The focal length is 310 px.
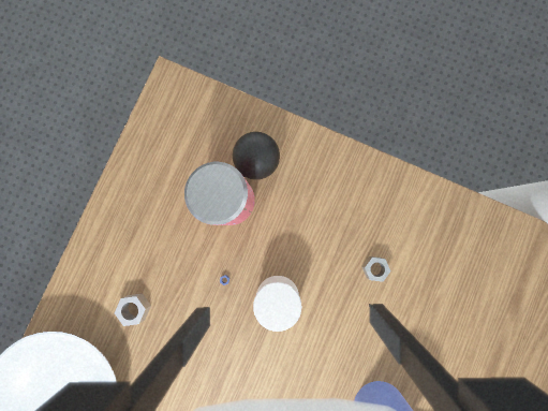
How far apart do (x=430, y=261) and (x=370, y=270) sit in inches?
3.73

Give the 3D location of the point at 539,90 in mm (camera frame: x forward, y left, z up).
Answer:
(1273, -1089, 470)

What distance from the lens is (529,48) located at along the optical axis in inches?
50.64

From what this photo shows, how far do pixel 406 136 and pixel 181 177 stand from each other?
1.078m

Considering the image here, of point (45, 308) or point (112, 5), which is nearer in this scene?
point (45, 308)

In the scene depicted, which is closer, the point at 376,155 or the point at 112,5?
the point at 376,155

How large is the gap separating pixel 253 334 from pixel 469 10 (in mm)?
1564

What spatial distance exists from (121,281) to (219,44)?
1.162 meters

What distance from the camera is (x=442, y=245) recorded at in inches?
17.99

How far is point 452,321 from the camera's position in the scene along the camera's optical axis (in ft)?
1.474

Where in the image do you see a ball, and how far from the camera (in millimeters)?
[255,156], 404 millimeters

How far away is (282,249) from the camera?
46.1 centimetres

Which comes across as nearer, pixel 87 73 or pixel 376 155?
pixel 376 155

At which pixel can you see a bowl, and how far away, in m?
(47, 368), 0.452 m

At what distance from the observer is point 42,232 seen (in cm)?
127.4

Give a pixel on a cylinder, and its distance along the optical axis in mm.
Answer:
[277, 304], 401 mm

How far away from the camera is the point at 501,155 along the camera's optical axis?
125.9 cm

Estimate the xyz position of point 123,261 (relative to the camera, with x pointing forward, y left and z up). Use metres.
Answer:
(0.464, 0.223, -0.083)

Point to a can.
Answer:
(219, 194)

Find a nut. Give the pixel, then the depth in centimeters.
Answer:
(383, 268), 44.7 centimeters

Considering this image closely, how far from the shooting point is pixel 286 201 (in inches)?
18.33

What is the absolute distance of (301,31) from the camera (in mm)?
1310
